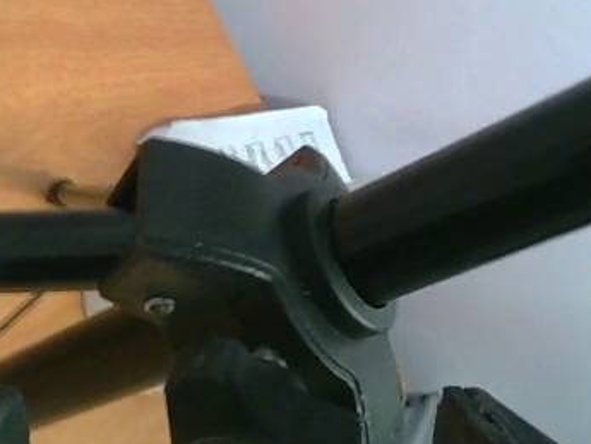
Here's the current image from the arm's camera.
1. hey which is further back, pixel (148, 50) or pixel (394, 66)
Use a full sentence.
Comparing how far pixel (148, 50) and pixel (394, 66) are from the camera, the farther is pixel (394, 66).
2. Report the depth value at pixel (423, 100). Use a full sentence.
In camera coordinates, pixel (423, 100) has a depth of 70.4 cm.
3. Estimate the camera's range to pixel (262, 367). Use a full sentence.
The range from the camera to pixel (262, 367) is 9.0 cm.
